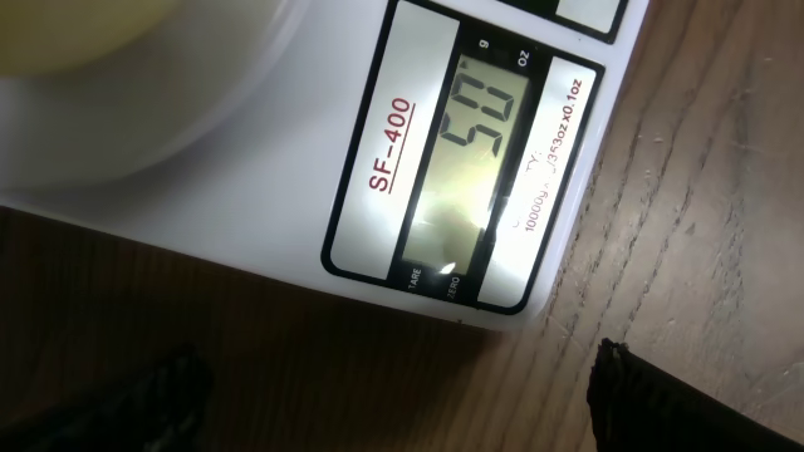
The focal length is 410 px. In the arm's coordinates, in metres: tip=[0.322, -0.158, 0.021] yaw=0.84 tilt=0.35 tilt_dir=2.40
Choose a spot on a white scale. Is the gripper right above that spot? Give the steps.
White scale: pixel (383, 186)
Going straight down, the gripper lands at: (400, 325)
Offset right in the image ≈ -0.004 m
Offset up in the image ≈ 0.043 m
Image right, in the arm's axes = (cos(yaw), sin(yaw)) = (cos(0.84), sin(0.84)) = (0.667, 0.745)
Image up, in the arm's axes = (-sin(yaw), cos(yaw)) = (-0.745, 0.667)
Move = offset right × image right + offset up × image up = -0.004 × (0.667, 0.745) + 0.043 × (-0.745, 0.667) = (-0.035, 0.026) m
Target = tip + move = (0.322, -0.158) + (-0.035, 0.026) = (0.287, -0.132) m
Length of the move = √((-0.035)² + 0.026²) = 0.044 m
Lined up (within 0.02 m)? 0.044 ≥ 0.02, so no
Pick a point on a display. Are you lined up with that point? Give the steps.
Display: pixel (486, 94)
Going straight down, the gripper lands at: (400, 325)
Offset right in the image ≈ 0.021 m
Offset up in the image ≈ 0.065 m
Image right, in the arm's axes = (cos(yaw), sin(yaw)) = (cos(0.84), sin(0.84)) = (0.667, 0.745)
Image up, in the arm's axes = (-sin(yaw), cos(yaw)) = (-0.745, 0.667)
Move = offset right × image right + offset up × image up = 0.021 × (0.667, 0.745) + 0.065 × (-0.745, 0.667) = (-0.034, 0.059) m
Target = tip + move = (0.322, -0.158) + (-0.034, 0.059) = (0.288, -0.099) m
Length of the move = √((-0.034)² + 0.059²) = 0.068 m
Lined up (within 0.02 m)? 0.068 ≥ 0.02, so no
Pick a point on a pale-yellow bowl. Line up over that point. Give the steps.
Pale-yellow bowl: pixel (59, 33)
Going straight down, the gripper lands at: (400, 325)
Offset right in the image ≈ -0.062 m
Offset up in the image ≈ 0.071 m
Image right, in the arm's axes = (cos(yaw), sin(yaw)) = (cos(0.84), sin(0.84)) = (0.667, 0.745)
Image up, in the arm's axes = (-sin(yaw), cos(yaw)) = (-0.745, 0.667)
Move = offset right × image right + offset up × image up = -0.062 × (0.667, 0.745) + 0.071 × (-0.745, 0.667) = (-0.094, 0.001) m
Target = tip + move = (0.322, -0.158) + (-0.094, 0.001) = (0.228, -0.157) m
Length of the move = √((-0.094)² + 0.001²) = 0.094 m
Lined up to begin with (within 0.02 m)? 0.094 ≥ 0.02, so no
